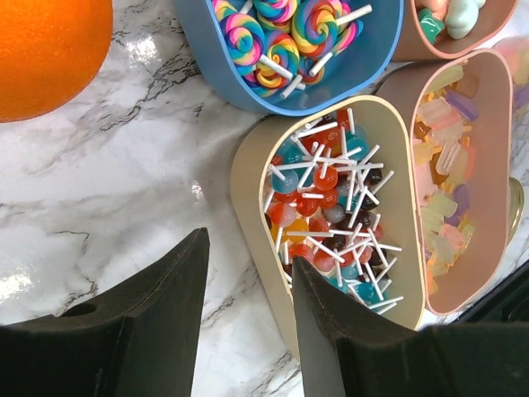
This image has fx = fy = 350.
How far must I translate sideways so my jaws align with the dimpled orange? left by 2.1 in
Fingertips to the beige tray seen at [375, 116]: how far? 4.6 in
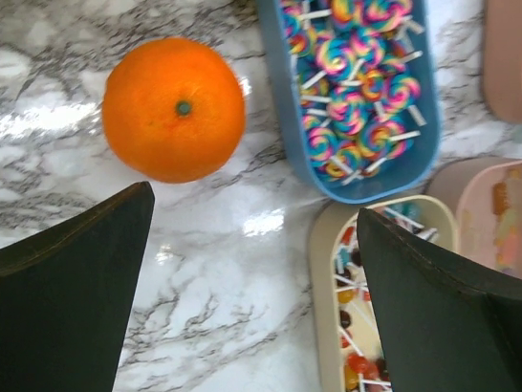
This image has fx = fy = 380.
How far must I translate sideways so my jaws align with the beige tray seen at [327, 232]? right by 1.8 in
Fingertips to the orange: how far? 2.3 in
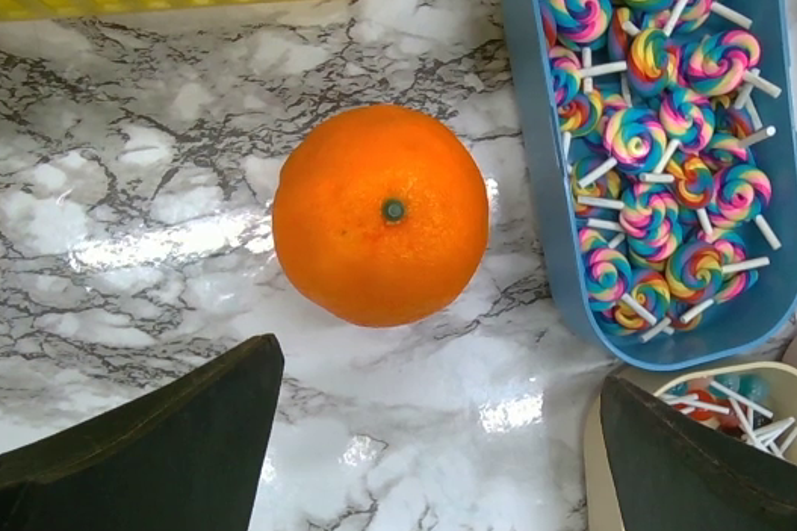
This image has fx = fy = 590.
How far must I translate sideways so my jaws align with the beige tray seen at [796, 394]? right by 6.1 in
Fingertips to the orange: how far? 2.5 in
